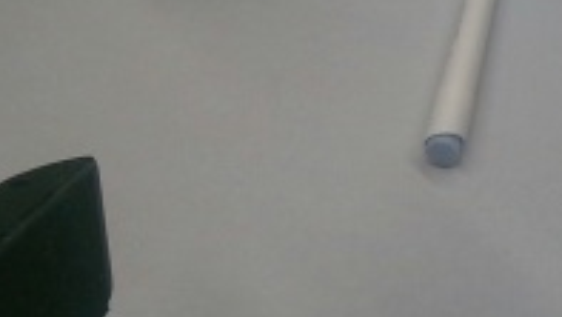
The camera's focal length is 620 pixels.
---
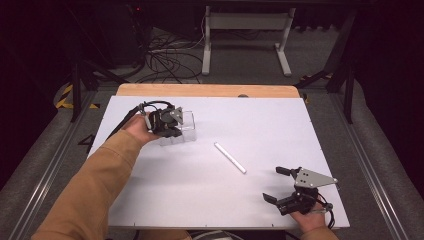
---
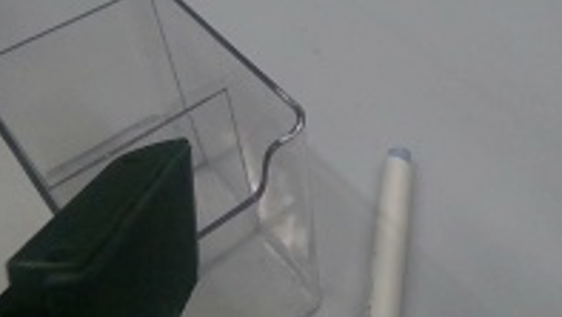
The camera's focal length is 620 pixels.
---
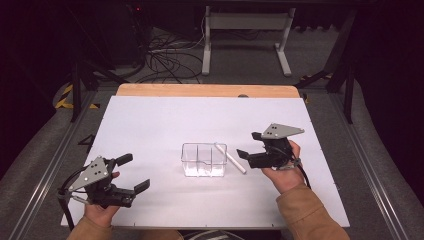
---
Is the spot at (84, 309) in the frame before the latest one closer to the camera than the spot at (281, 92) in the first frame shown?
Yes

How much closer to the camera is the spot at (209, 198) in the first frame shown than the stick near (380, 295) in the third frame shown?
3.5 centimetres

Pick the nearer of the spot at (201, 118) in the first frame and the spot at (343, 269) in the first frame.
The spot at (343, 269) in the first frame

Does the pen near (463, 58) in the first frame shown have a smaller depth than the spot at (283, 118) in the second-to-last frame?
No

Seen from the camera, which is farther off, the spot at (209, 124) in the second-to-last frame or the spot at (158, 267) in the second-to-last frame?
The spot at (209, 124) in the second-to-last frame

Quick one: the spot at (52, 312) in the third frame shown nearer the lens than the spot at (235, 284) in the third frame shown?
Yes

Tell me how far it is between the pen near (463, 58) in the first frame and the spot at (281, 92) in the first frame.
6.5 centimetres

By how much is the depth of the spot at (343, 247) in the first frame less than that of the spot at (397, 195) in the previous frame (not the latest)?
7.9 centimetres

